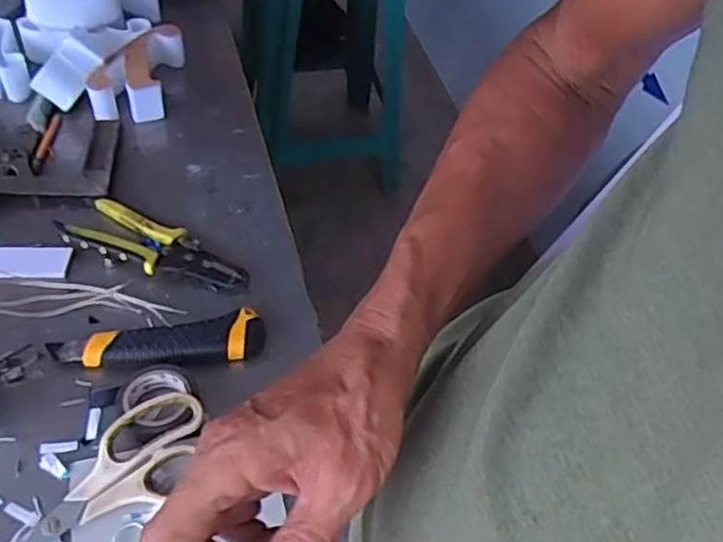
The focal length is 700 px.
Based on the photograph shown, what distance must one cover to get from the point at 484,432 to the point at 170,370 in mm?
324

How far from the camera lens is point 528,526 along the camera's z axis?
0.826 feet

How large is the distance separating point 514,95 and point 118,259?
37.3 cm

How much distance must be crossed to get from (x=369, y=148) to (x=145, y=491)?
1.358 m

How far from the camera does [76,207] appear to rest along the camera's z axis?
2.138ft

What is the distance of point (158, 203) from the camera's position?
64.7 centimetres

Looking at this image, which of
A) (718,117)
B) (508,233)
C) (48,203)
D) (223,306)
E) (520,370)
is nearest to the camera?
(718,117)

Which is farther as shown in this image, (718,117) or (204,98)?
(204,98)

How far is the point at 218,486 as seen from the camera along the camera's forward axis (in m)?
0.268

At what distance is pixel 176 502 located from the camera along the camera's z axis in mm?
265

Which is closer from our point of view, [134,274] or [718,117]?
[718,117]

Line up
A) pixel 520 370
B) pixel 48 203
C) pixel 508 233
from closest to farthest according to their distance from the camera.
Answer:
pixel 520 370 → pixel 508 233 → pixel 48 203

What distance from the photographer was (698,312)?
21.9cm

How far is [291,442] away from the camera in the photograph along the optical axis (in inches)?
10.76

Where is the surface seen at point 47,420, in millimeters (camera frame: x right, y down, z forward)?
(-231, 110, 514)

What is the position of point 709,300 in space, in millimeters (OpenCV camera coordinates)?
(106, 9, 214)

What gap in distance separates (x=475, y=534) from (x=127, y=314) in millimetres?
397

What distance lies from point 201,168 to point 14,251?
18.7 centimetres

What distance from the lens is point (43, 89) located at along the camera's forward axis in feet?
2.281

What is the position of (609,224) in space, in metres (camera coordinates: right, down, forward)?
(0.105, -0.020, 0.296)

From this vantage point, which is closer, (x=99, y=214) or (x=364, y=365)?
(x=364, y=365)

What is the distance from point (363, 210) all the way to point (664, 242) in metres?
1.514

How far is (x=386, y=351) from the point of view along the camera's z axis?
0.990 feet
